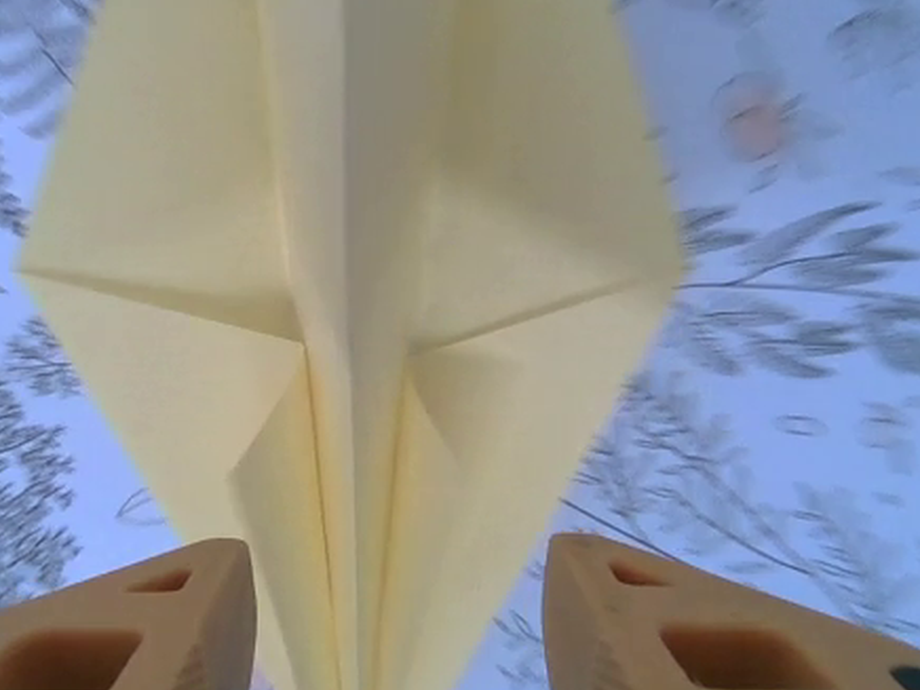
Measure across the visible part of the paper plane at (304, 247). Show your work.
Physical span ≈ 11.3 cm
Endpoints: (46, 162), (639, 359)
Span in pixels = sqrt((639 - 46)^2 + (359 - 162)^2) = 625 px
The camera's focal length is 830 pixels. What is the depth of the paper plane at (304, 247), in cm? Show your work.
Depth = focal length * physical span / span in pixels = 830 * 11.3 / 625 = 15.0 cm
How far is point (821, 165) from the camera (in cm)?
17.2
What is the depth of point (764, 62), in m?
0.17
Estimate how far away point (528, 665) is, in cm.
17.5
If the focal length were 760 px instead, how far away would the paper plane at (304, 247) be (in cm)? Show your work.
Depth = focal length * physical span / span in pixels = 760 * 11.3 / 625 = 13.7 cm
